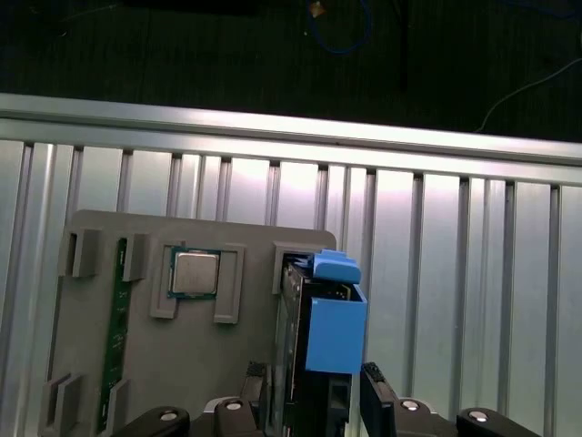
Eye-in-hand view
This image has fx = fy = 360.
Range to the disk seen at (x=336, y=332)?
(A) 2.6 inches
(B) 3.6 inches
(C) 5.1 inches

C

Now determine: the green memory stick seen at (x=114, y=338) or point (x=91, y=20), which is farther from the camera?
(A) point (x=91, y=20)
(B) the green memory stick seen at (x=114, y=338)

A

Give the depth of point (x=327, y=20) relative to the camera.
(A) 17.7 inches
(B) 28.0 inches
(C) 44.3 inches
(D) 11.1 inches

C

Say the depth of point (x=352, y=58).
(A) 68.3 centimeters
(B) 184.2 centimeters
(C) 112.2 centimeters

C

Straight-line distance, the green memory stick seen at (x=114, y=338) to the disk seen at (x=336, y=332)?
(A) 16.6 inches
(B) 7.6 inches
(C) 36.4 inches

B

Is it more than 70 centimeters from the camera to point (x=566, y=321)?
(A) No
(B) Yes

A

